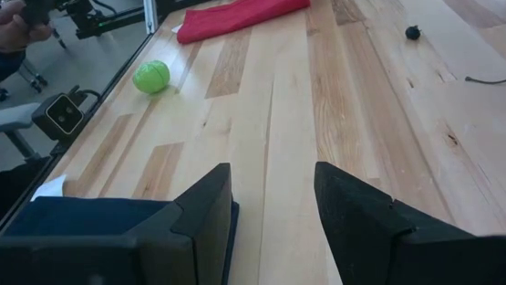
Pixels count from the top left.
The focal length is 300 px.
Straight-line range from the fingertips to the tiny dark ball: 30.4 cm.
